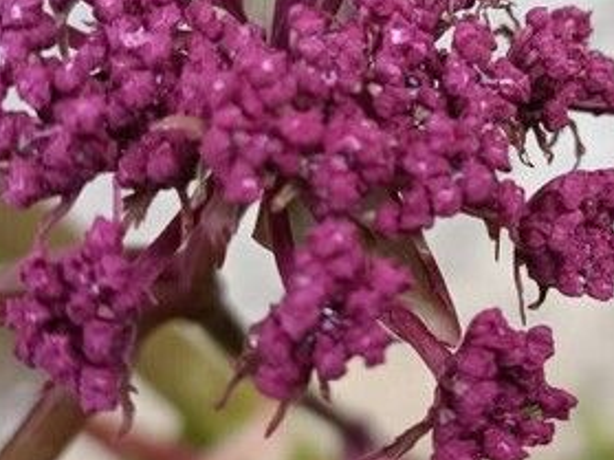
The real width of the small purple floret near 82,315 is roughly 1.3 cm.
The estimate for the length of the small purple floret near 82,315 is 1.9 cm.
